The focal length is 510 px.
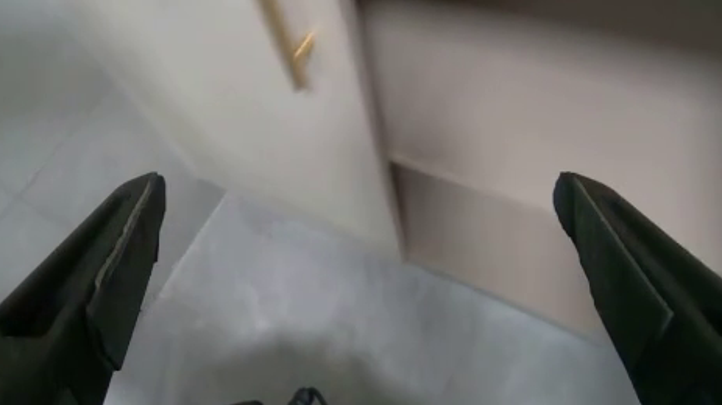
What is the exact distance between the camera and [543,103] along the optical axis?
22.14 inches

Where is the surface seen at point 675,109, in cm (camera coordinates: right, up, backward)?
(31.6, 9.4, -53.1)

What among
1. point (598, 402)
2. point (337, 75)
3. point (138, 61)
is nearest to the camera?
point (337, 75)

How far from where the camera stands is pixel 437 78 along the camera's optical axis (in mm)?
600

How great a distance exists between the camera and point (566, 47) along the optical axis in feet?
1.944

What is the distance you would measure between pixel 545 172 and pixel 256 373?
0.639 meters

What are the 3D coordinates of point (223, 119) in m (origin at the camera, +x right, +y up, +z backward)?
(-0.150, 0.091, -0.548)

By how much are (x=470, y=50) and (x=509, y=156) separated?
0.151m

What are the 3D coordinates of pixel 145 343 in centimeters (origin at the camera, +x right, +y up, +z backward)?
(-43.0, -28.2, -99.3)

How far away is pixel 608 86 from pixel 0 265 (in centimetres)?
76.6

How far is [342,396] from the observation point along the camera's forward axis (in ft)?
2.817

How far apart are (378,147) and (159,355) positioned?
2.467 feet

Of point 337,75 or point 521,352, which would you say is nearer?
point 337,75

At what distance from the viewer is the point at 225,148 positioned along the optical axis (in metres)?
0.626

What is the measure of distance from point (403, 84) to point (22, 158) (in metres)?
0.477

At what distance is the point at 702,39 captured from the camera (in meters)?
0.563

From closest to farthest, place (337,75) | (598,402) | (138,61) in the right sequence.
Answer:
(337,75) < (138,61) < (598,402)

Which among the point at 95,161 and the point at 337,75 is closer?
the point at 337,75

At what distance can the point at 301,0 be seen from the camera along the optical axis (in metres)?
0.324

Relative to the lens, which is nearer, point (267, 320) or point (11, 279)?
point (11, 279)

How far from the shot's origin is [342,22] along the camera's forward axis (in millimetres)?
329

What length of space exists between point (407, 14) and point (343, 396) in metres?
0.608

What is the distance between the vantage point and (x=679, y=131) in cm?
51.7
